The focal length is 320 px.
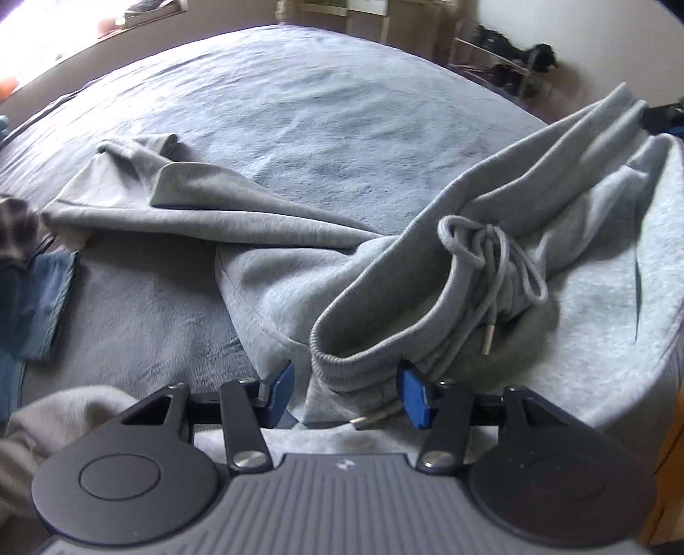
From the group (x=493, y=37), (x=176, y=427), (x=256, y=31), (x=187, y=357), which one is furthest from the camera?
(x=493, y=37)

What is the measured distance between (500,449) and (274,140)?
1.213 ft

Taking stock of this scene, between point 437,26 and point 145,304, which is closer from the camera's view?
point 145,304

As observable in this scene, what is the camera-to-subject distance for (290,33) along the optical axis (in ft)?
2.46

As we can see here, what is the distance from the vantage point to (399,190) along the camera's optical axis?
298 mm

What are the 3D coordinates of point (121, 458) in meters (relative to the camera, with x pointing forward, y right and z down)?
(0.049, -0.050, 0.038)

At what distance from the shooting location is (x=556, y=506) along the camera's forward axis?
0.04 metres

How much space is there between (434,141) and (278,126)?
198 millimetres

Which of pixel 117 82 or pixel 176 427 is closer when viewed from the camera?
pixel 176 427

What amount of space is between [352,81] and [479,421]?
21.67 inches

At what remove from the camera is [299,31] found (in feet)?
2.52

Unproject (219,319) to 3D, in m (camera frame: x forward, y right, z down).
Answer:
(0.213, -0.091, 0.023)

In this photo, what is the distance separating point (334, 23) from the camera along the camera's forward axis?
1.49m

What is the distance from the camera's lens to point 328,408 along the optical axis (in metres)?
0.15

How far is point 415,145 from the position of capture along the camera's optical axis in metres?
0.35

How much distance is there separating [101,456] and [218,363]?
15.1cm

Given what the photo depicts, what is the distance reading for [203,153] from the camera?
323 mm
